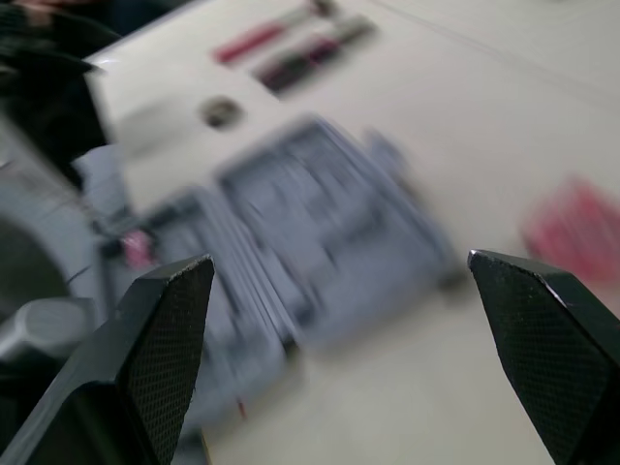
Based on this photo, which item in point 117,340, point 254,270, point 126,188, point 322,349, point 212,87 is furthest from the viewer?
point 212,87

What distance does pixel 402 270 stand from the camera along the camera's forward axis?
0.853 feet

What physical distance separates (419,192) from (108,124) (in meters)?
0.438

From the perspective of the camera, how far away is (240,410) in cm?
23.0

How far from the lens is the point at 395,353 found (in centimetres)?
23.2

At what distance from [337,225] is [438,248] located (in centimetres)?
7.9

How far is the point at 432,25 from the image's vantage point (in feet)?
1.459

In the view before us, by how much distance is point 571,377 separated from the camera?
0.064 metres

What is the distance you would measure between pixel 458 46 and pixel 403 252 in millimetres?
272

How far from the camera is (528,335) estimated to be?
0.247 feet

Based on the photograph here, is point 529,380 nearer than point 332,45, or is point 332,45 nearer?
point 529,380

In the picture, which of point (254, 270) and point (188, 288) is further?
point (254, 270)

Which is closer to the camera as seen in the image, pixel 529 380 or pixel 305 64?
pixel 529 380

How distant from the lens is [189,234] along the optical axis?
340 mm

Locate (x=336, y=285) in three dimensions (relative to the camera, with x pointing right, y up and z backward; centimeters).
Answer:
(1.8, -3.6, -26.7)

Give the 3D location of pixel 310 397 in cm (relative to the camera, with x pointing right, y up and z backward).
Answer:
(0.0, -10.0, -23.1)

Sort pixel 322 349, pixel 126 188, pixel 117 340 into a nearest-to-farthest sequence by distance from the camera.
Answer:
pixel 117 340
pixel 322 349
pixel 126 188

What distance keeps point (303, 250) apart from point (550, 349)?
0.750 ft

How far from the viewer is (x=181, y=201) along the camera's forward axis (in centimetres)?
34.9

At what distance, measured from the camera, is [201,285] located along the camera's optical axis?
0.093 metres

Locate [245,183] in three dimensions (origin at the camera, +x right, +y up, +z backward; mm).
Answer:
(-61, 46, -359)

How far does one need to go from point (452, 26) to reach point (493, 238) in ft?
0.982

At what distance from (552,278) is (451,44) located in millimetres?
418
